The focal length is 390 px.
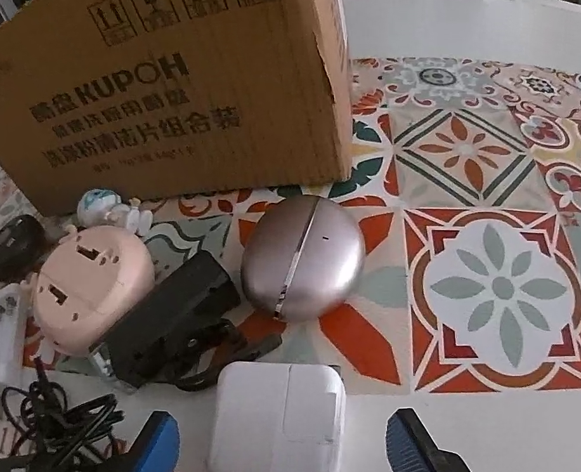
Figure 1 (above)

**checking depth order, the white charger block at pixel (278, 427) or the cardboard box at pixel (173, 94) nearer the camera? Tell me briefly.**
The white charger block, by the look of it.

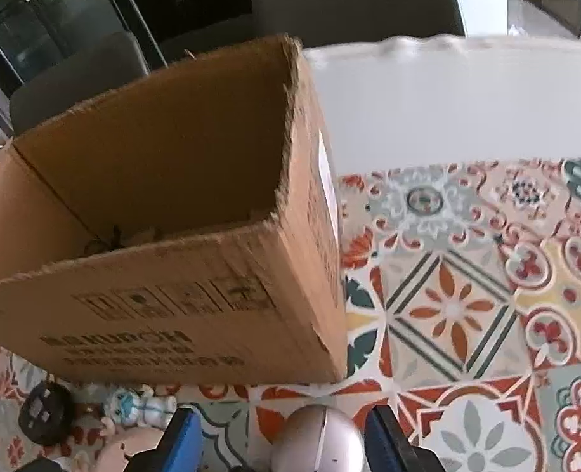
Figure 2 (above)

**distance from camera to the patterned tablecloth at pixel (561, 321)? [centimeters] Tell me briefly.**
21 centimeters.

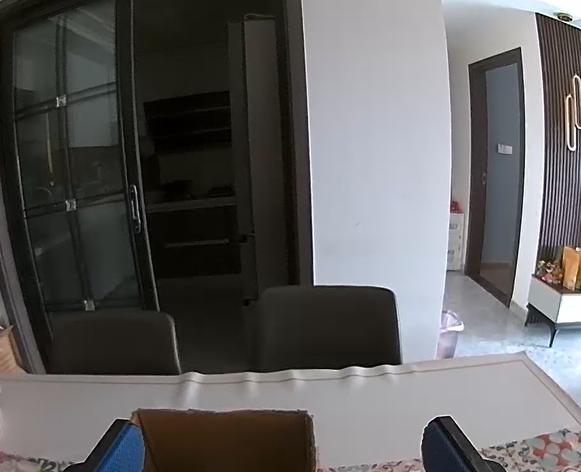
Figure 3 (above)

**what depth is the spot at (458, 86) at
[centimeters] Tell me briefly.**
Looks like 345 centimeters.

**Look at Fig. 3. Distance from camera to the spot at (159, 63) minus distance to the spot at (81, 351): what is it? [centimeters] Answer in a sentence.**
It's 251 centimeters deeper.

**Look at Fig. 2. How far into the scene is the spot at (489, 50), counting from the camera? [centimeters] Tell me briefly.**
46 centimeters.

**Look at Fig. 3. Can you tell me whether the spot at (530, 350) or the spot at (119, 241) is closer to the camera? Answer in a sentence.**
The spot at (119, 241) is nearer the lens.

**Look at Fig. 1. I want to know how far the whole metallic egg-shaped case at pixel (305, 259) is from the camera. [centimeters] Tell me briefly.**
15 centimeters, roughly.

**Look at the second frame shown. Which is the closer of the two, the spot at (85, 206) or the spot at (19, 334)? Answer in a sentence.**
Pretty sure it's the spot at (19, 334).

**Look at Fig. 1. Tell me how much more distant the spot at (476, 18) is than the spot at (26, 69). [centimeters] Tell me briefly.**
Looks like 23 centimeters.

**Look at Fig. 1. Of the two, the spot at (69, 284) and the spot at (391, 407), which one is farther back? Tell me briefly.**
The spot at (69, 284), by depth.

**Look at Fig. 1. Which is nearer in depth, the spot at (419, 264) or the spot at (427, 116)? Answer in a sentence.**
The spot at (419, 264) is in front.

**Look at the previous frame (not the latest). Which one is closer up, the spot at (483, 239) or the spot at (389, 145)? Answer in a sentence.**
The nearer one is the spot at (483, 239).

